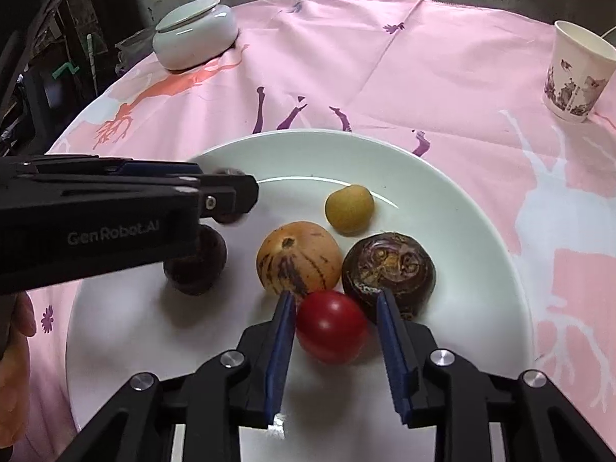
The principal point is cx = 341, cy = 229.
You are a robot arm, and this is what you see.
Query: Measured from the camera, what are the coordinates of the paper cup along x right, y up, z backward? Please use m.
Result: (0.205, 0.133, -0.175)
